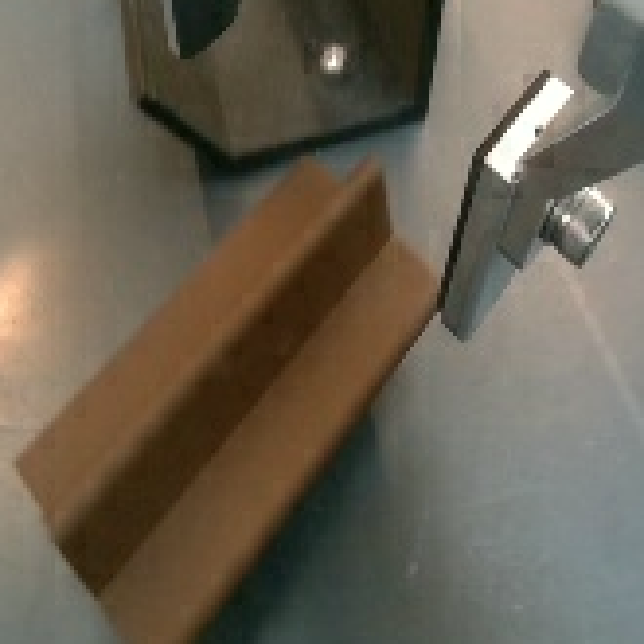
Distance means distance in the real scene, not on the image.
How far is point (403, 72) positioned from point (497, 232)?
0.407 ft

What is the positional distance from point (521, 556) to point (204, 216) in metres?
0.129

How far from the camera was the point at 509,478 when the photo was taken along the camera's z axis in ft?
0.580

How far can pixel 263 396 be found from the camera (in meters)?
0.148

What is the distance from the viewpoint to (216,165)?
224mm

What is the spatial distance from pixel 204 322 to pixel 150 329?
0.56 inches

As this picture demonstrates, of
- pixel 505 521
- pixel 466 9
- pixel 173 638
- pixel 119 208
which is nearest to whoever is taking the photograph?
pixel 173 638

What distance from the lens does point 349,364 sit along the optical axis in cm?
15.2

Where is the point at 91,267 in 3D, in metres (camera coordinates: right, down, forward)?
(-0.079, -0.014, 0.205)

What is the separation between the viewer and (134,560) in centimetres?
13.2

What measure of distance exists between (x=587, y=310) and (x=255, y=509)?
0.404ft

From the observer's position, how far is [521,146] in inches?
4.45

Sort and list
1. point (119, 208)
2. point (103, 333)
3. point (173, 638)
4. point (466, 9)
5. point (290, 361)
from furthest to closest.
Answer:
point (466, 9) → point (119, 208) → point (103, 333) → point (290, 361) → point (173, 638)

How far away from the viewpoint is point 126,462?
124 millimetres

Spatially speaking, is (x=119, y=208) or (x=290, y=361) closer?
(x=290, y=361)

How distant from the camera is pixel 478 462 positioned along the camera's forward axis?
0.179 m

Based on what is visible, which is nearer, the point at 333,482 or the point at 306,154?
the point at 333,482

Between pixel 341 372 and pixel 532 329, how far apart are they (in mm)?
77

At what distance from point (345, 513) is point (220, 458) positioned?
0.046 metres

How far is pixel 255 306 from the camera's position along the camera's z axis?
13.9cm

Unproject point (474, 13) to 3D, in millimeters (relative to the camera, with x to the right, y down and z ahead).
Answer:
(66, -101, 261)

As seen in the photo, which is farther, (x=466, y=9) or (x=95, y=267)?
(x=466, y=9)

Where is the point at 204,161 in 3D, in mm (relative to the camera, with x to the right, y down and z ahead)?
(-44, -45, 225)
